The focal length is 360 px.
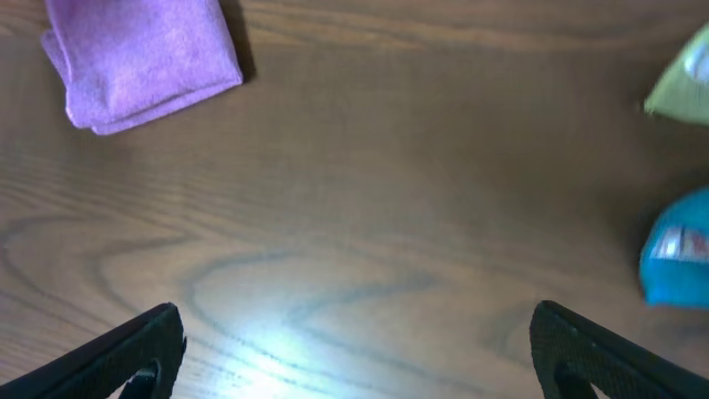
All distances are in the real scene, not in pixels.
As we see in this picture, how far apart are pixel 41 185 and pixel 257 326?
259 mm

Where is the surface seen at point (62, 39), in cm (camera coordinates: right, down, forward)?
(-24.5, -13.4, 30.2)

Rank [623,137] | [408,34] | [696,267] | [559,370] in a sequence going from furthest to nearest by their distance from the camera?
[408,34], [623,137], [696,267], [559,370]

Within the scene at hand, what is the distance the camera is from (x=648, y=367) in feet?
0.199

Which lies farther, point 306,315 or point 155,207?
point 155,207

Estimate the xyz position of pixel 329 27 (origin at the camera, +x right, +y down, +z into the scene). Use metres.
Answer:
(-0.019, -0.149, 0.313)

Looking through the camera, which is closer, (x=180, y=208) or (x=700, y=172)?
(x=700, y=172)

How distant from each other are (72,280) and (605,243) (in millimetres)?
422

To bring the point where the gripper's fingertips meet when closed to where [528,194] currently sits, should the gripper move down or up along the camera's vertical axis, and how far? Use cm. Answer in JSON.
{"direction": "up", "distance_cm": 3.7}

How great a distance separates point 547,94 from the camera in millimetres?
264

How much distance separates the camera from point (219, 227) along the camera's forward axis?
29.4 cm

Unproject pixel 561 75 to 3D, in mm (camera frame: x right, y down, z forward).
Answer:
(156, -91, 265)

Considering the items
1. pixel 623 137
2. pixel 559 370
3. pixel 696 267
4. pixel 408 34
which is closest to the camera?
pixel 559 370

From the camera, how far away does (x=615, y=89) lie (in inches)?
10.07

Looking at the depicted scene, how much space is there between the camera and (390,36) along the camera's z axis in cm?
30.0

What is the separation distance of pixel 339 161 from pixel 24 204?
0.308 metres

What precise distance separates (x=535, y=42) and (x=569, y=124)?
7.1 cm

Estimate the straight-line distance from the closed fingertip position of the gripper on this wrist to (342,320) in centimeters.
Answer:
17.4

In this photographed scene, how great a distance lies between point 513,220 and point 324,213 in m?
0.138

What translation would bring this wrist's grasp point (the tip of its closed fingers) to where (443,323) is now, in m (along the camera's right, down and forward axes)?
(0.064, 0.051, 0.152)

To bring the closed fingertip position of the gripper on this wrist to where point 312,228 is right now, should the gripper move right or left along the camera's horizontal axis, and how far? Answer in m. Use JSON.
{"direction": "left", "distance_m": 0.029}

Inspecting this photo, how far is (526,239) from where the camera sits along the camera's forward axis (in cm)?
24.7

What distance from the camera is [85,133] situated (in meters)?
0.342

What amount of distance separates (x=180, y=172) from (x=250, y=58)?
12.0 centimetres

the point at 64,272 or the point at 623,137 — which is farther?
the point at 64,272

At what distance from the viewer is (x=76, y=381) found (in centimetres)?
6.1

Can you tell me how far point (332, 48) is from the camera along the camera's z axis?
308 mm
